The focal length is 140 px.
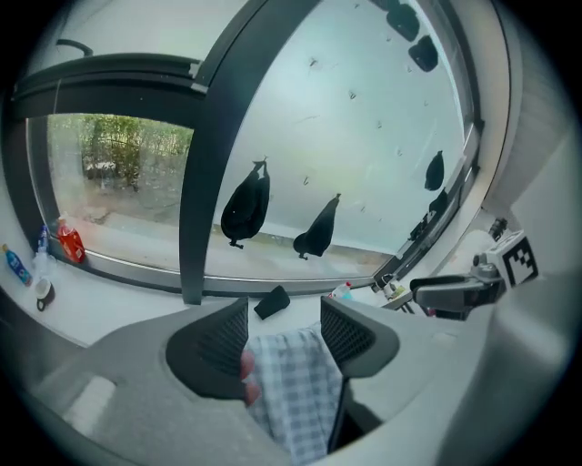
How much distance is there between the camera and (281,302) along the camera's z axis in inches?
26.49

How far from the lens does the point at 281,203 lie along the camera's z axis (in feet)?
1.520

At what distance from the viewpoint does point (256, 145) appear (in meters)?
0.329

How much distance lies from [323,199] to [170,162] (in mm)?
490

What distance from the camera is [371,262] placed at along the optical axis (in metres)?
1.149

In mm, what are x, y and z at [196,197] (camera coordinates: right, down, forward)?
(-202, -77, 272)

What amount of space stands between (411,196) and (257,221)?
0.931m

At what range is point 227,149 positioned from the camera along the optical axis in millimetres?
238

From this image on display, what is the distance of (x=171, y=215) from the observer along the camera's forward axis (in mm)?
333

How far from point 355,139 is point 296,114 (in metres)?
0.223

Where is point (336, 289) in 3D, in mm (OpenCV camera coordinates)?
(323, 387, 839)

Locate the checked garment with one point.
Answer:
(296, 381)

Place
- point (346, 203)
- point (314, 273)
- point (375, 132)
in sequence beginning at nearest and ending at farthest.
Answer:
point (375, 132)
point (346, 203)
point (314, 273)

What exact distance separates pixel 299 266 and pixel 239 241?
37.9cm

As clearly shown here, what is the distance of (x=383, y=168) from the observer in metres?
0.494

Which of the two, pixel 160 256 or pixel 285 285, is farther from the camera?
pixel 285 285

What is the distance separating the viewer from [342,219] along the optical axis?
1.991ft

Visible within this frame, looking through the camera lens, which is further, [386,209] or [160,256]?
[386,209]
